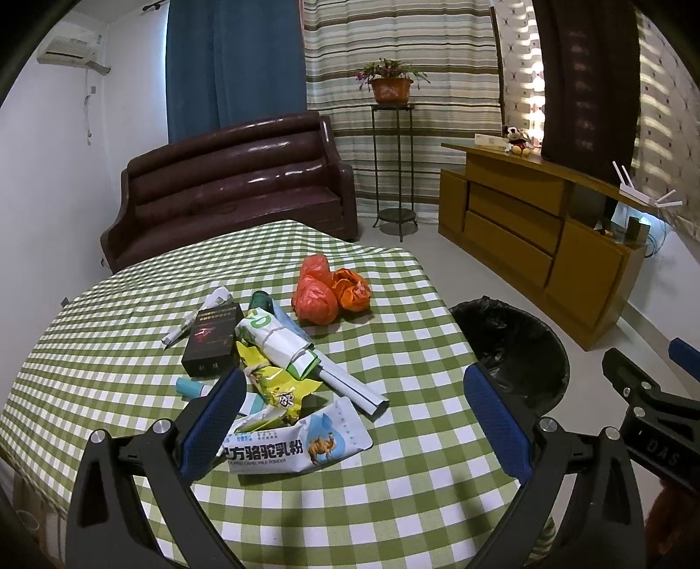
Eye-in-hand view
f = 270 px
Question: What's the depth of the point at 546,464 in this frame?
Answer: 45 millimeters from the camera.

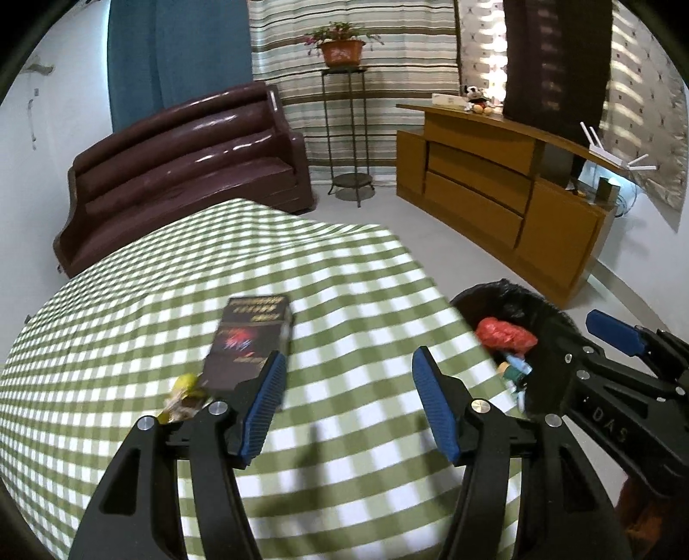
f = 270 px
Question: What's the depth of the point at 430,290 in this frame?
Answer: 229 millimeters from the camera.

